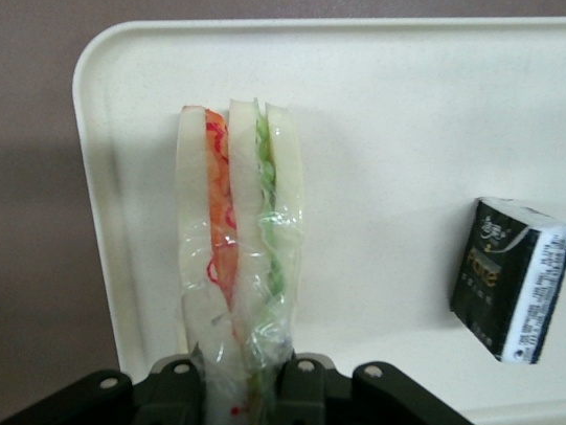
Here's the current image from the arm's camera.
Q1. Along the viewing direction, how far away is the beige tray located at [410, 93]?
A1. 21.2 centimeters from the camera.

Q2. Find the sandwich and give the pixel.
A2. [236, 230]

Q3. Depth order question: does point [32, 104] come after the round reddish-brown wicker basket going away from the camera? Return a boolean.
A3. I can't spot any round reddish-brown wicker basket.

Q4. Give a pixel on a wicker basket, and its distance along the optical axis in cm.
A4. I can't answer that: there isn't a wicker basket in the photo.

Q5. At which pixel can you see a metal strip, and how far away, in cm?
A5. I can't find the metal strip in this picture.

